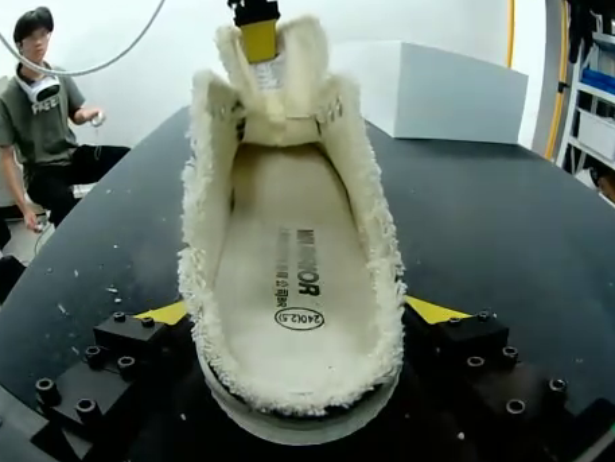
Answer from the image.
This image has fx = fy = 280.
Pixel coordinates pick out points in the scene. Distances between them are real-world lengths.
need distance the spot at column 263, row 84 to the spot at column 92, row 263 -> 0.17m
What's the camera depth reading for the spot at column 92, row 263? -> 0.15m
Which is at less depth: the spot at column 446, row 124 or the spot at column 201, row 325? -> the spot at column 201, row 325
What's the length of the vector from the spot at column 446, row 124 to the spot at column 390, row 15? -> 1.34m
Give me the depth of the spot at column 390, row 15. -> 1.20m
At what distance from the camera does the spot at column 135, row 150 appear? -> 0.34m
what is distance between the spot at column 201, row 325 and the spot at column 135, row 150 -> 0.37m
In this picture, how far from the camera is the spot at column 101, row 257? -> 0.16m
